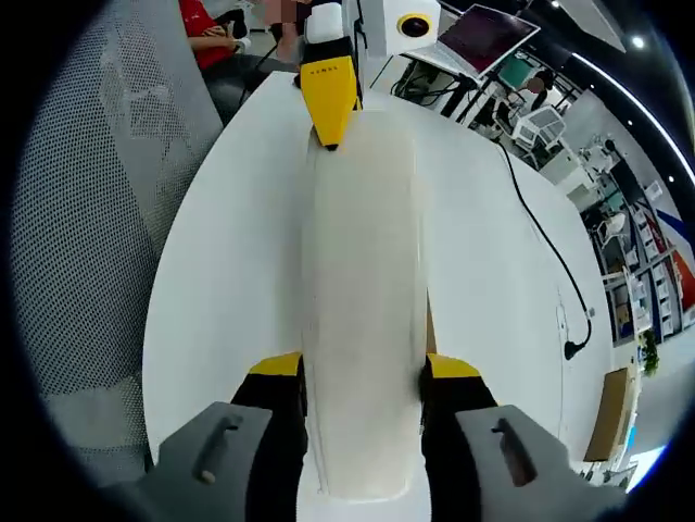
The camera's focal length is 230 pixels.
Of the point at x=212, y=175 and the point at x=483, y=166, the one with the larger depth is the point at x=483, y=166.
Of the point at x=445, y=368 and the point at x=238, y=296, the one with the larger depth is the point at x=238, y=296.
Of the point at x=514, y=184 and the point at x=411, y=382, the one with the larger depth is the point at x=514, y=184.
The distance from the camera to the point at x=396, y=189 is 3.9 inches.
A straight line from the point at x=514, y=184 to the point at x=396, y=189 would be 19.2 inches long.
